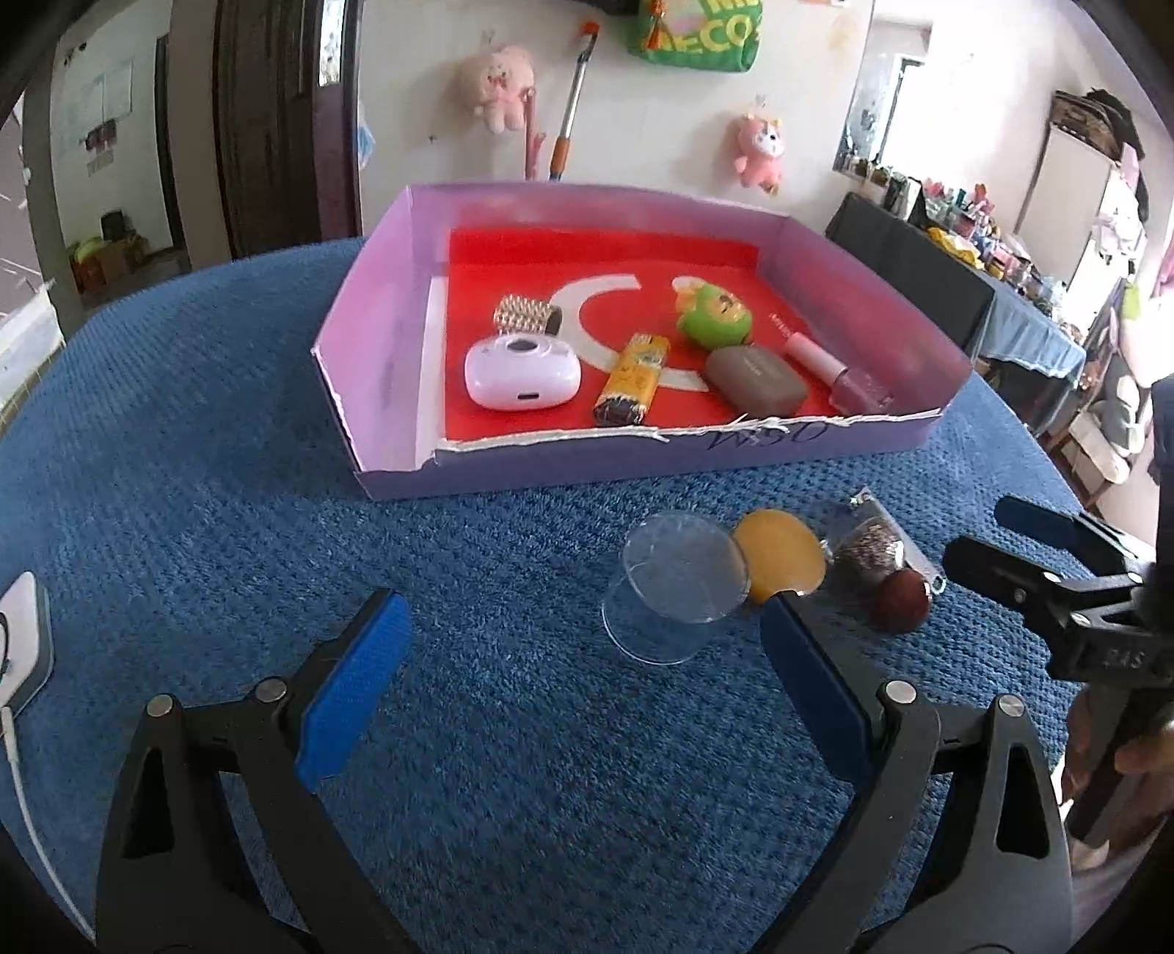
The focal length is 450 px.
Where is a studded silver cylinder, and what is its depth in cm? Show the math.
Position in the image: (527, 316)
Edge pixels: (494, 314), (562, 315)
Apparent size = √((562 − 494)² + (315 − 314)²) = 68 px
True size ≈ 3.6 cm
Distance = focal length × true size / apparent size = 450 × 3.6 / 68 = 23.8 cm
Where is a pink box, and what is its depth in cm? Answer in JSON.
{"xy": [393, 389], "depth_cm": 20.5}
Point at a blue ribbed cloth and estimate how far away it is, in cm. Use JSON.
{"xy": [536, 789], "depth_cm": 10.2}
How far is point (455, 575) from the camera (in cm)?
14.5
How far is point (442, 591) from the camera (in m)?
0.14
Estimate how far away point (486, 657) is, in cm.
12.8
